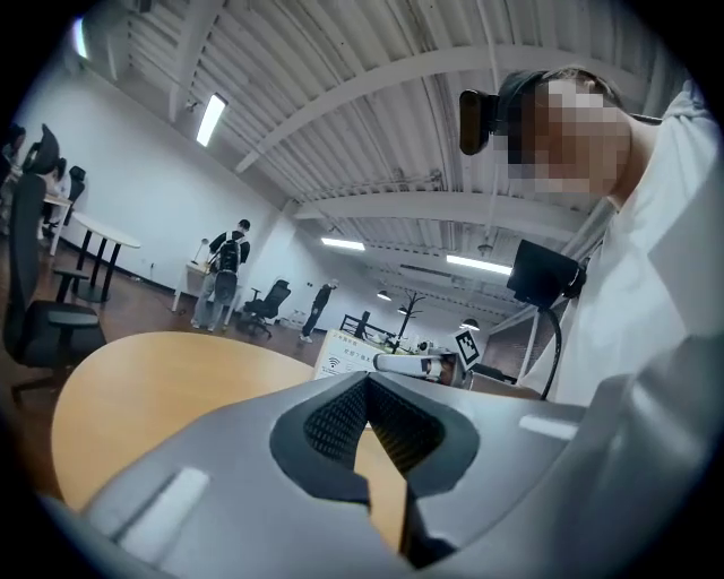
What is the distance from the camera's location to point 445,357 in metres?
0.257

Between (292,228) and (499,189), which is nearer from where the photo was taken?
(499,189)

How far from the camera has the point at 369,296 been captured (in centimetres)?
509.0

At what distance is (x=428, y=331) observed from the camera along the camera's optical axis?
15.702ft

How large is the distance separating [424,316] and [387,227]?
2.827m

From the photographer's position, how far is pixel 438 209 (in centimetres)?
212.1

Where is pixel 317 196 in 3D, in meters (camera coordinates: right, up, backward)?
(-1.057, 2.077, -3.476)

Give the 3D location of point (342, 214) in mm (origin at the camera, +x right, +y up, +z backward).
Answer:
(-421, 1409, -3056)

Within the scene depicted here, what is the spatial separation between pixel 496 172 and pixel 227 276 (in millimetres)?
3414

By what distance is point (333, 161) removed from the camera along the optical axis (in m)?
2.306

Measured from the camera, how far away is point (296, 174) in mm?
2906

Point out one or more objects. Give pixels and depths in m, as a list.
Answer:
- card (345, 353): 0.225 m

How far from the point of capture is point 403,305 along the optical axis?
481.9 cm

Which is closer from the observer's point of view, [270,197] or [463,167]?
[463,167]

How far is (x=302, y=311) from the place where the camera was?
495.6 cm

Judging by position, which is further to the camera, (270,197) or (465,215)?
(270,197)

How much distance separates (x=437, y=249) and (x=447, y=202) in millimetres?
1687

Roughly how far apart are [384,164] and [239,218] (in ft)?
10.287
